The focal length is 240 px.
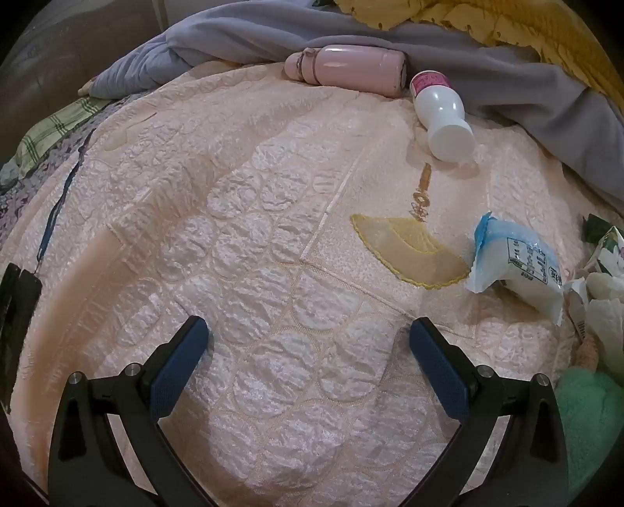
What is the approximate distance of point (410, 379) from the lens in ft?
0.245

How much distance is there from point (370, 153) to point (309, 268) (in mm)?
98

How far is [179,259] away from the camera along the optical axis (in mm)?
108

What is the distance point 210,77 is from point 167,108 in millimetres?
96

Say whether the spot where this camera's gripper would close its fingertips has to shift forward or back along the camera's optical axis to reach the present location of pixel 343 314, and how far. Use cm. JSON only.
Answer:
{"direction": "back", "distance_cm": 3.9}

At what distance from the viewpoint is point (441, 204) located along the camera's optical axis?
124 mm

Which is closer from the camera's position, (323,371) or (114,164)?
(323,371)

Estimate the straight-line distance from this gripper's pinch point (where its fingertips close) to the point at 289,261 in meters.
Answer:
0.041

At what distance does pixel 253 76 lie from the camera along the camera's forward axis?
27.6 cm

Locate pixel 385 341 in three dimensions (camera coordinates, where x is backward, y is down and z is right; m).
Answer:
(-0.084, 0.033, 0.029)

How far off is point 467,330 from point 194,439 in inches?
4.68

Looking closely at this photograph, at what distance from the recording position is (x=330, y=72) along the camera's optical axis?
0.745ft

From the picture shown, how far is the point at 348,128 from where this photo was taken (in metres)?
0.169

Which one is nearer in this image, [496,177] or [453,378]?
[453,378]

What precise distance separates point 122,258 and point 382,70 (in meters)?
0.289

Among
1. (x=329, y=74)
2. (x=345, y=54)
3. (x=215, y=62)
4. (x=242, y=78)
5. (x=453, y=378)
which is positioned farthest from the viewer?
(x=215, y=62)

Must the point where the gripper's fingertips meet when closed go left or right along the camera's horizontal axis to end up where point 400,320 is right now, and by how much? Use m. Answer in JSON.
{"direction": "right", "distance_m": 0.037}

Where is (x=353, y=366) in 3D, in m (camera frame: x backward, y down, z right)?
(-0.079, 0.041, 0.016)

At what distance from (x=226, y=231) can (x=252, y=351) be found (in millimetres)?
62

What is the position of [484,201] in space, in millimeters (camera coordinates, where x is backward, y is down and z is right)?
(-124, -35, 115)

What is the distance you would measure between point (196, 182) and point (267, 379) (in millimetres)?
120

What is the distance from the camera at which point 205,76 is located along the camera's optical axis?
318 mm

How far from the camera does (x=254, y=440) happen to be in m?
0.064

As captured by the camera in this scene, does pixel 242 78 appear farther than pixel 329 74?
Yes

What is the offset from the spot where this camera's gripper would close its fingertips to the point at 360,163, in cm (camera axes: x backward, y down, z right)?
(-1.3, -9.3, 3.3)

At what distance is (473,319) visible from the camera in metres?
0.085

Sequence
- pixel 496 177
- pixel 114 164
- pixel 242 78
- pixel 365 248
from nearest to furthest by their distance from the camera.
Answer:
pixel 365 248, pixel 496 177, pixel 114 164, pixel 242 78
